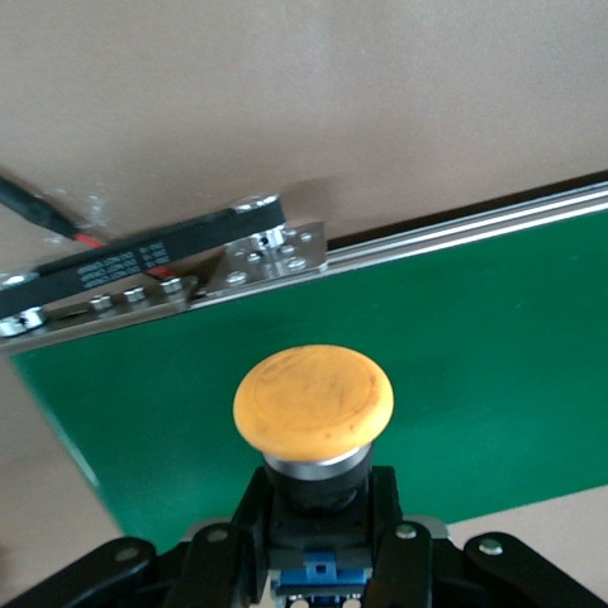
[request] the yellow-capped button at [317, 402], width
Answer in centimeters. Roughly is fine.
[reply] 4 centimeters
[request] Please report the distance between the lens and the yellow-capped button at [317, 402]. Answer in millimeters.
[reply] 117 millimeters
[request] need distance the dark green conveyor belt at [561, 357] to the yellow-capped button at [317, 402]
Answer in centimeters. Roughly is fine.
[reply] 14 centimeters
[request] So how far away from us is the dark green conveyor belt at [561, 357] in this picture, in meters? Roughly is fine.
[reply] 0.21 meters
